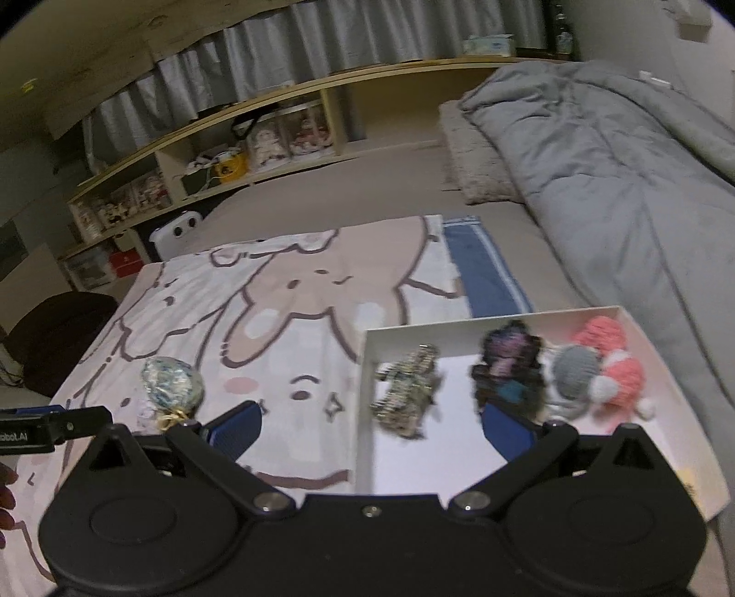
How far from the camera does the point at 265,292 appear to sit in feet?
1.808

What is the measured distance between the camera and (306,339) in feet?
1.467

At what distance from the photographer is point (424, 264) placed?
507 millimetres

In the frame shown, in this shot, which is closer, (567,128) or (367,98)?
(567,128)

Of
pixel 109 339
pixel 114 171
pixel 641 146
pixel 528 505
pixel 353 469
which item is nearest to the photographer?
pixel 528 505

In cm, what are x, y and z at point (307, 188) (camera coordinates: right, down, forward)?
(-19.6, -37.6, 93.2)

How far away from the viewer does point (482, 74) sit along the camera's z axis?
1.027 m

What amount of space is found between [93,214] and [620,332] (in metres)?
2.012

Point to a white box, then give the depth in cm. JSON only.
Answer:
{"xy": [368, 413], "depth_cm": 31.1}

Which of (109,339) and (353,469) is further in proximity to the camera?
(109,339)

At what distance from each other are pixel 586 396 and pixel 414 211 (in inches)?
21.99

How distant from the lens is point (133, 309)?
594mm

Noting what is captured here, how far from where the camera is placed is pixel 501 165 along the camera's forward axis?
68.0 centimetres

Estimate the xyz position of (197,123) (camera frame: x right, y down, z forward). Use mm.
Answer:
(-631, -693, 954)

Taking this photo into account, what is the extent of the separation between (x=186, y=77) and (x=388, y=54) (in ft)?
2.975

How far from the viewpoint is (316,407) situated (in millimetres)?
361

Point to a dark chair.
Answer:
[55, 340]

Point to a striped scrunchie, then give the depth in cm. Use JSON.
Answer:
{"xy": [407, 391], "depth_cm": 29.9}

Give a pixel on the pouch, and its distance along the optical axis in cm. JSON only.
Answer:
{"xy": [172, 384], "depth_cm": 36.1}

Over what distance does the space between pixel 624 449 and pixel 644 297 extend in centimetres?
35.3

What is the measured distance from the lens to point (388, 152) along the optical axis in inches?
40.31
